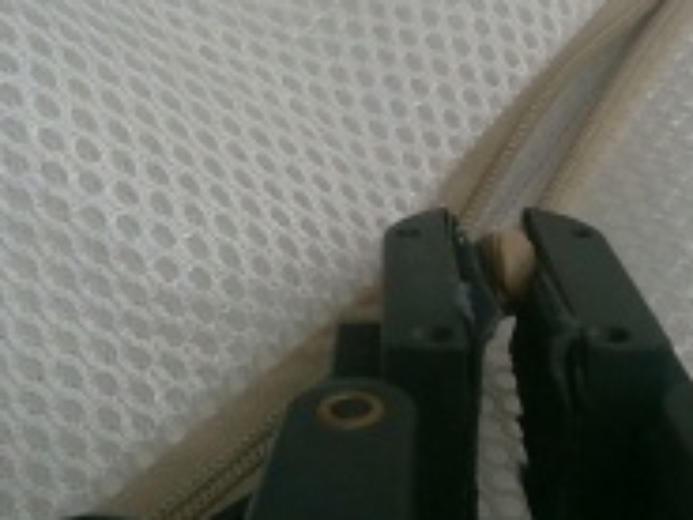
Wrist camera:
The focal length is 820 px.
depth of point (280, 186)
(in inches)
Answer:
I'd estimate 4.0 inches.
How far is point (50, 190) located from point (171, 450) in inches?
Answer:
My estimate is 1.2 inches.
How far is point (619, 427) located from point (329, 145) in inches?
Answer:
Somewhere around 2.0 inches.
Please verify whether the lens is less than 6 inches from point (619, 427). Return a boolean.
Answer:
True
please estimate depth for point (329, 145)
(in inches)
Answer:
Roughly 4.1 inches from the viewpoint.
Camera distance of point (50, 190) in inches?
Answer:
Roughly 3.6 inches from the viewpoint.
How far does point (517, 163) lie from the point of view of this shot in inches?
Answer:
It's about 4.2 inches away.
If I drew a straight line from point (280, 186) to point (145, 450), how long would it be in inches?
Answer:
Estimated: 1.3 inches.
